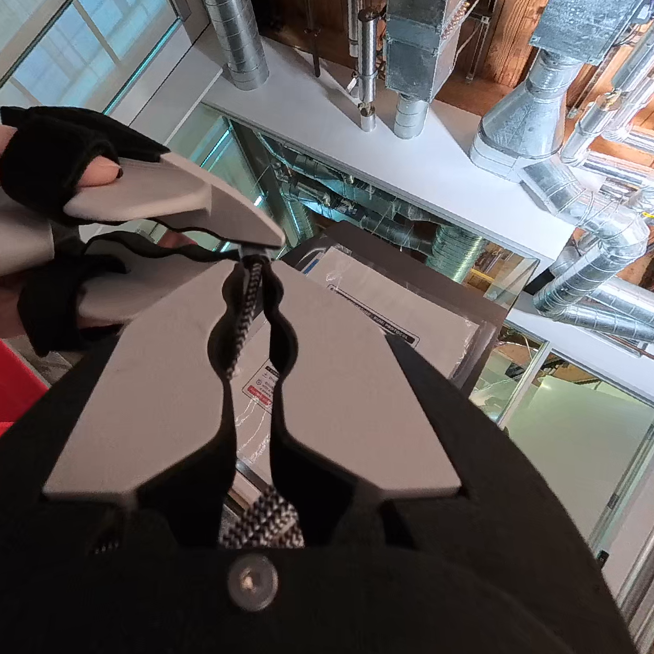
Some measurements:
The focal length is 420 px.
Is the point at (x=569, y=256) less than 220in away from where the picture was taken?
yes
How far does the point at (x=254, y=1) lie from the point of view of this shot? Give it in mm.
3195mm
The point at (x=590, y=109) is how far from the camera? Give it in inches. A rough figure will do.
87in
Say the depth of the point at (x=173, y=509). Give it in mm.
68mm
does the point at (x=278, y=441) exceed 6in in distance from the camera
no
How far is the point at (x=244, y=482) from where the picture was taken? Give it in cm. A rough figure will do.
42cm
